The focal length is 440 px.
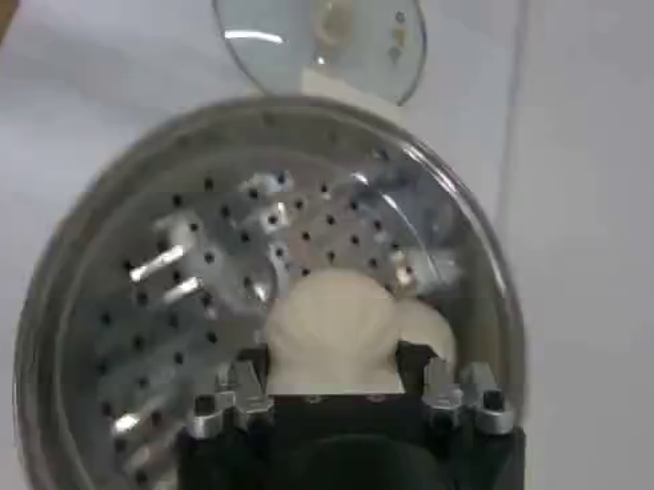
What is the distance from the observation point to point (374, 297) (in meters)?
0.192

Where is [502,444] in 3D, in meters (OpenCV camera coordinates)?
(0.050, 0.056, 0.123)

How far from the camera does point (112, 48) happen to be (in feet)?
1.447

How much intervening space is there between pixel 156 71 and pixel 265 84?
0.118 metres

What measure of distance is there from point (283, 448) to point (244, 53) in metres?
0.474

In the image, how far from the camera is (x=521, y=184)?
614 millimetres

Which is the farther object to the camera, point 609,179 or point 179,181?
point 609,179

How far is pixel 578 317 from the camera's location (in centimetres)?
60.9

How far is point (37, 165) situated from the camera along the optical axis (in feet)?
1.295

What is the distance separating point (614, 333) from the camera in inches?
24.60

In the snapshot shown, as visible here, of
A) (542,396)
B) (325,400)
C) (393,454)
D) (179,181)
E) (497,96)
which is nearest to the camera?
(393,454)

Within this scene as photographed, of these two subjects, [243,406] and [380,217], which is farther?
[380,217]

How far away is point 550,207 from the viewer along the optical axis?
632mm

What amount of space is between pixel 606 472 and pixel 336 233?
0.528m

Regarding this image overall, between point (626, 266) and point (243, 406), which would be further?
point (626, 266)

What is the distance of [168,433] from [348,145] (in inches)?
8.81

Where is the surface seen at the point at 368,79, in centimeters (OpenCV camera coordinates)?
(5.1, -20.7, 54.7)

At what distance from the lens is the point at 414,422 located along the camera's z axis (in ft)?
0.415

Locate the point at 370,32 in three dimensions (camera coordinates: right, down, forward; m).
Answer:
(0.053, -0.260, 0.535)

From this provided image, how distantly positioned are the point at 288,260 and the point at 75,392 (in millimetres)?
158

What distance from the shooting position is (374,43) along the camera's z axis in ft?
1.772

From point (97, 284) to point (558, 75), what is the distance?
0.724 meters

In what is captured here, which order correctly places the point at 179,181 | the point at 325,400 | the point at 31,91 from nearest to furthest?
the point at 325,400, the point at 179,181, the point at 31,91
